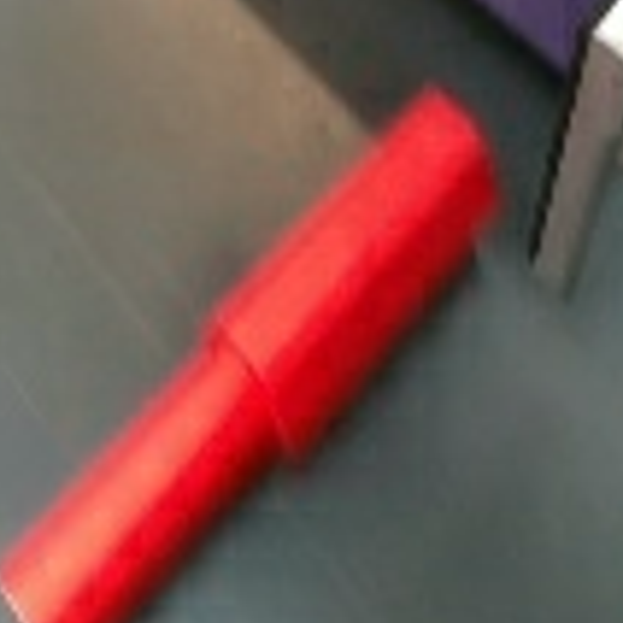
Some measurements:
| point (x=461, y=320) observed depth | 175 millimetres. |
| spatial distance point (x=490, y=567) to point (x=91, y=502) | 66 millimetres. |
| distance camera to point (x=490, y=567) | 156 millimetres. |
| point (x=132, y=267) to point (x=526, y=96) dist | 88 millimetres. |
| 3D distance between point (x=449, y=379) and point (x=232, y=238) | 48 millimetres. |
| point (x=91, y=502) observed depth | 143 millimetres. |
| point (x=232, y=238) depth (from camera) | 183 millimetres. |
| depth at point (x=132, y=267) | 181 millimetres. |
